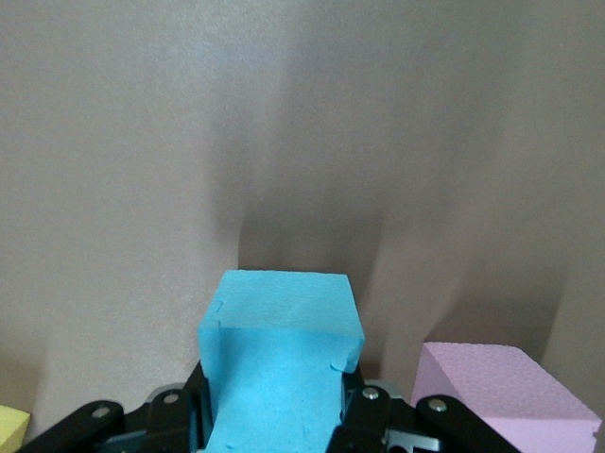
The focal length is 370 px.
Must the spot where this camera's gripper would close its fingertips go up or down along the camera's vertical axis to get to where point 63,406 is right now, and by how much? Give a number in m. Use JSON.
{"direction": "down", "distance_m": 0.042}

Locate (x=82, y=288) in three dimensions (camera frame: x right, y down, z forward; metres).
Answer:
(-0.117, 0.032, 0.191)

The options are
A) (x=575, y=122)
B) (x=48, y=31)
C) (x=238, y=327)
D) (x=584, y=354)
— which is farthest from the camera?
(x=584, y=354)

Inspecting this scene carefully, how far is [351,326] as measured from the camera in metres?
0.13

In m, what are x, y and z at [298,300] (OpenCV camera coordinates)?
(-0.003, 0.029, 0.147)

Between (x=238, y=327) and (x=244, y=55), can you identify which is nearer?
(x=238, y=327)

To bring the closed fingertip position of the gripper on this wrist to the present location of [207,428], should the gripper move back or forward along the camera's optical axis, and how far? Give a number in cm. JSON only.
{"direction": "back", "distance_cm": 3.7}

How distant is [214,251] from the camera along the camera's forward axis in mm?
191

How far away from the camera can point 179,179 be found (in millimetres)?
181

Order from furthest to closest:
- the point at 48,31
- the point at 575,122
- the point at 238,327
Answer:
the point at 575,122
the point at 48,31
the point at 238,327

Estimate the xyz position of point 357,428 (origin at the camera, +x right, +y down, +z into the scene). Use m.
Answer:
(0.013, 0.051, 0.092)

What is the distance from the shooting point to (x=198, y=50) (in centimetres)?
16.8

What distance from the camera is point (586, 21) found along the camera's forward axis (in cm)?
17.6

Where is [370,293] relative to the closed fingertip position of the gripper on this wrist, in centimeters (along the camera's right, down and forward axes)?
(4.7, -2.3, 3.8)

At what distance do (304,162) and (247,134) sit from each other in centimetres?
3.1

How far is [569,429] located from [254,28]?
0.23 meters

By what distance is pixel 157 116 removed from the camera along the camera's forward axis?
0.569 feet

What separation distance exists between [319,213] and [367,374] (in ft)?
0.33

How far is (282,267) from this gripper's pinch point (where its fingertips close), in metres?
0.05

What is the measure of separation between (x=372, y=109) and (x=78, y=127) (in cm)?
14.1

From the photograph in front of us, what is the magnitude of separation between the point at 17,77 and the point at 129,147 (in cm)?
5.6

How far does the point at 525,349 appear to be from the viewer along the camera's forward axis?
21.7 centimetres

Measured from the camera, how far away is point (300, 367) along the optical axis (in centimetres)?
12.5

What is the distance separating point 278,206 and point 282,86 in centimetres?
5.8

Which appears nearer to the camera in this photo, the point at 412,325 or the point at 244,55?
the point at 244,55

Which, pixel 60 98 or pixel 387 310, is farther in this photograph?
pixel 387 310

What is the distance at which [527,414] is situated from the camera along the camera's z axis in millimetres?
160
